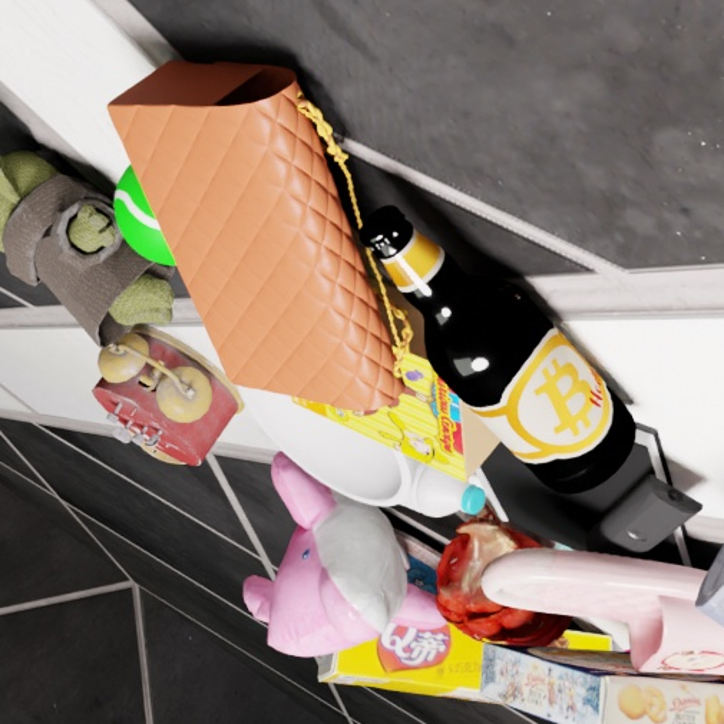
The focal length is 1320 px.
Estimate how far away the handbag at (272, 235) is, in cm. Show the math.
Edges: (195, 62), (334, 407)
Actual size ≈ 18.5 cm
Size in the image = √((334 - 195)² + (407 - 62)²) = 372 px
Distance from the camera = focal length × actual size / size in the image = 1320 × 18.5 / 372 = 65.6 cm
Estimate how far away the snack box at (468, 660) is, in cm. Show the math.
Edges: (317, 665), (610, 643)
Actual size ≈ 24.9 cm
Size in the image = √((610 - 317)² + (665 - 643)²) = 294 px
Distance from the camera = focal length × actual size / size in the image = 1320 × 24.9 / 294 = 111.8 cm
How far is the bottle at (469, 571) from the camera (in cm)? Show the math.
Edges: (442, 616), (569, 617)
Actual size ≈ 9.3 cm
Size in the image = √((569 - 442)² + (617 - 616)²) = 127 px
Distance from the camera = focal length × actual size / size in the image = 1320 × 9.3 / 127 = 96.7 cm
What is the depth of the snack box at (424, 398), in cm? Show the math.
Edges: (292, 400), (498, 443)
Actual size ≈ 12.0 cm
Size in the image = √((498 - 292)² + (443 - 400)²) = 210 px
Distance from the camera = focal length × actual size / size in the image = 1320 × 12.0 / 210 = 75.4 cm
